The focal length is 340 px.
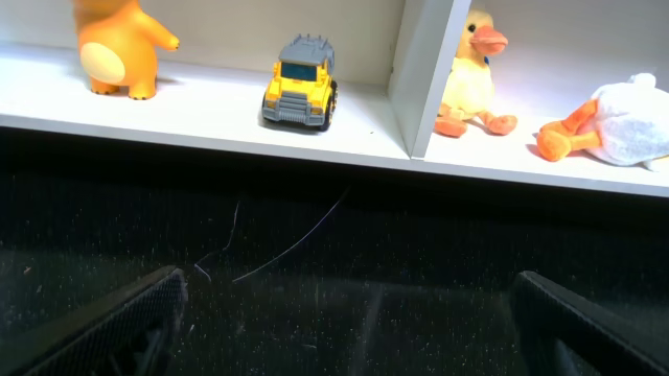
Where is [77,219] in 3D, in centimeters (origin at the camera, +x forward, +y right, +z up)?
(32.1, -23.8, -3.0)

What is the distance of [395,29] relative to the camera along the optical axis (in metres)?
0.420

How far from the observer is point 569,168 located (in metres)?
0.317

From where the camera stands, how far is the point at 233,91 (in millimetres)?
383

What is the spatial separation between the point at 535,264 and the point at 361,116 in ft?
0.776

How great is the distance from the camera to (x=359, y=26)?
0.419 meters

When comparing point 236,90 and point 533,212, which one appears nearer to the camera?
point 236,90

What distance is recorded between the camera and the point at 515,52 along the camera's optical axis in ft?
1.252

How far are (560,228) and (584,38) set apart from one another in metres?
0.217

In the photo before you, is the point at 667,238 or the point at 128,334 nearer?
the point at 128,334

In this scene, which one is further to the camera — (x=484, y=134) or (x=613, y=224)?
(x=613, y=224)

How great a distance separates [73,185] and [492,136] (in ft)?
1.492

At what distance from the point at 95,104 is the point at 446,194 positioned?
398 millimetres

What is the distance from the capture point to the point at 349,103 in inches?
15.55

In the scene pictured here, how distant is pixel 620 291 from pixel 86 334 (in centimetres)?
42.6

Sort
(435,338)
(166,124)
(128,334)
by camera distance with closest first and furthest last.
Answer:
1. (128,334)
2. (435,338)
3. (166,124)

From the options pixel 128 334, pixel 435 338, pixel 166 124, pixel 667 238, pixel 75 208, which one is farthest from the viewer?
pixel 667 238

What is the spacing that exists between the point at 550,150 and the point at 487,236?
0.108 meters

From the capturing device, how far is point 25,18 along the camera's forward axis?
427 mm

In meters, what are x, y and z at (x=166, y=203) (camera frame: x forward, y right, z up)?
(0.356, -0.169, -0.015)

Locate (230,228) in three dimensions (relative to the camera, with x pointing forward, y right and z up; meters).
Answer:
(0.337, -0.096, -0.039)

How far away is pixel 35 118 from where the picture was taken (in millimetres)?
281

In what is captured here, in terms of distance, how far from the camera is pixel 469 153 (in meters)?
0.328
